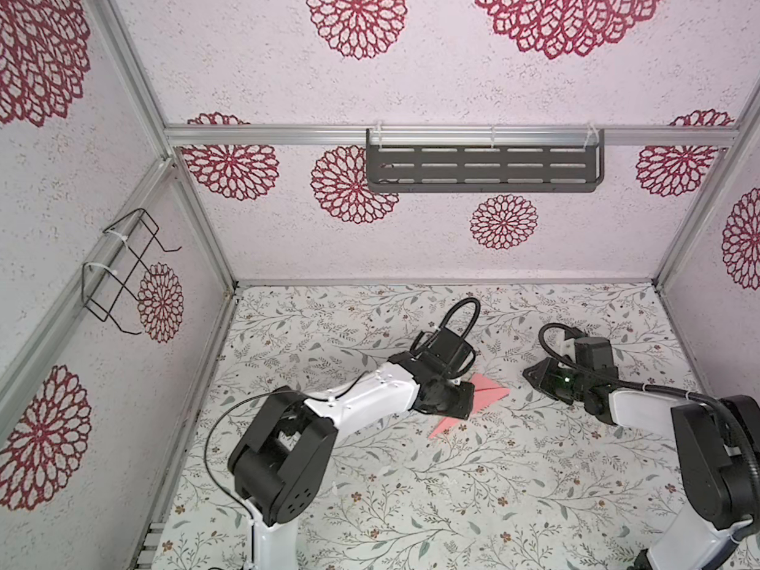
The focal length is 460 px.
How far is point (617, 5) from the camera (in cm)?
78.8
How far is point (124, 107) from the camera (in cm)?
85.9
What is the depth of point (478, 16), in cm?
79.7
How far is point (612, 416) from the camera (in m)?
0.711
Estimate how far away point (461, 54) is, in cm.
84.9
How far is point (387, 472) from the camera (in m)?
0.907
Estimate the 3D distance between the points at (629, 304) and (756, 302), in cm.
29.2
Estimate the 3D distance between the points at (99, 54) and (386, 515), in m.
0.958
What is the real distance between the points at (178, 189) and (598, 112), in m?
0.923
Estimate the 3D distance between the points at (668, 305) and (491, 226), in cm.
55.1
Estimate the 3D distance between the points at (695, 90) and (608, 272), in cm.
49.3
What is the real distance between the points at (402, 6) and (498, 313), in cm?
68.9
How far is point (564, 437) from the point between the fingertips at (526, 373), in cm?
15.3
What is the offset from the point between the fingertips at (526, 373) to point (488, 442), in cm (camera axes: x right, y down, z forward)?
-8.8, 13.9, -4.2
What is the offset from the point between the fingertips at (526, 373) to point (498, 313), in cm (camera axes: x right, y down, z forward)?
-2.9, -13.5, 19.2
